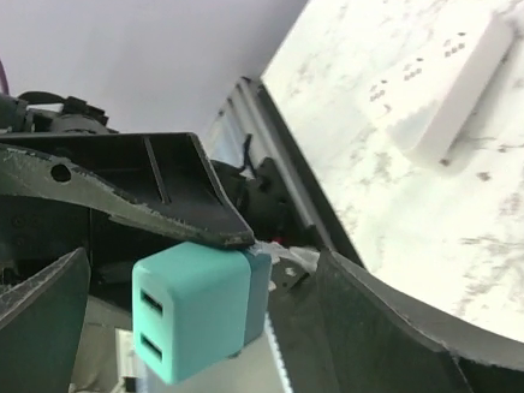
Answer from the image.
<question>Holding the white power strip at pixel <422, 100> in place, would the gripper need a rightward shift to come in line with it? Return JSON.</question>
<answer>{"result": true}</answer>
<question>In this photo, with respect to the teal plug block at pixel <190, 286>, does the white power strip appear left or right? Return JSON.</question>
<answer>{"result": "right"}</answer>
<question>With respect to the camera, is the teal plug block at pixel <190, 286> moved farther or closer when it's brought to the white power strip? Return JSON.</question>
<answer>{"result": "farther"}</answer>
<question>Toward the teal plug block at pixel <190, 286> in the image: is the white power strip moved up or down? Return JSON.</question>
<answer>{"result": "down"}</answer>
